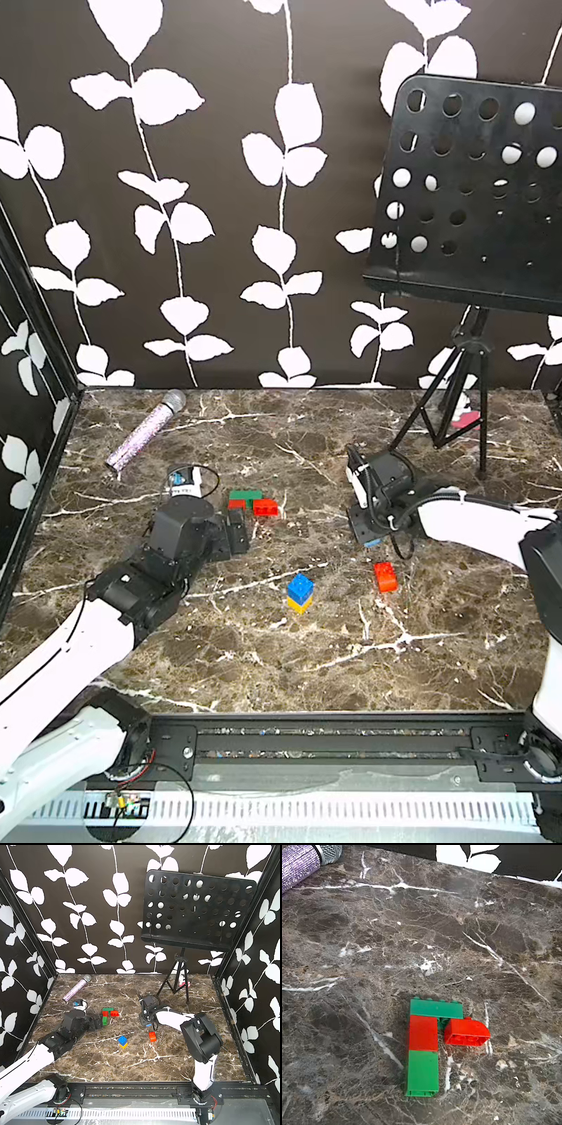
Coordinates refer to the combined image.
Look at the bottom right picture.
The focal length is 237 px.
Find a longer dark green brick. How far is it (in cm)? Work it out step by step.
Position in the image: (435, 1008)
Edges: (409, 1006), (462, 1011)
Size in the image = sqrt((462 - 409)^2 + (1011 - 1006)^2) = 53 px
Actual size: about 6.3 cm
Depth = focal length * actual size / size in the image = 237 * 6.3 / 53 = 28.2 cm
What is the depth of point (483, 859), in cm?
49.8
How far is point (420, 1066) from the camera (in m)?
0.241
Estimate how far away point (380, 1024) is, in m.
0.287
